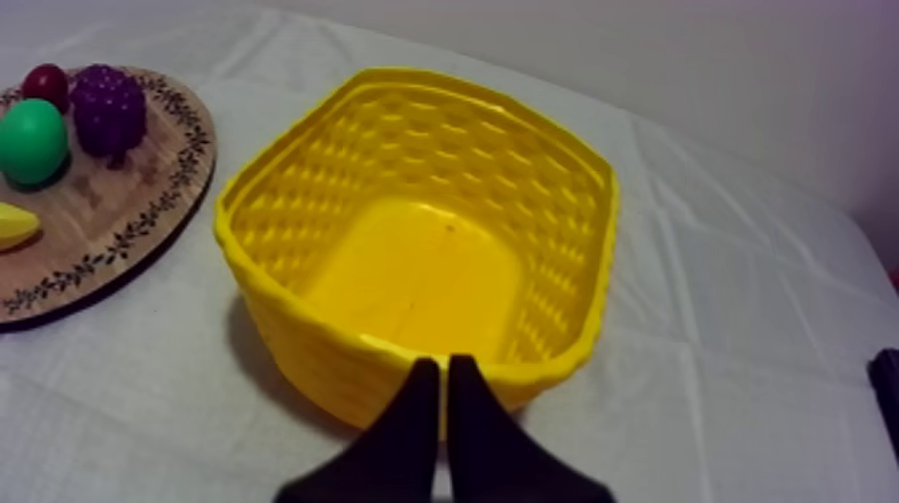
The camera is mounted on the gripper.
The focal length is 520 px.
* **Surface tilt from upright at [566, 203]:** 13 deg
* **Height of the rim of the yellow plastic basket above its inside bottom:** 101 mm
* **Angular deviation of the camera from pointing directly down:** 45 deg
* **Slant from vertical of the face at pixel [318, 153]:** 14 deg
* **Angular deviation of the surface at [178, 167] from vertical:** 83 deg
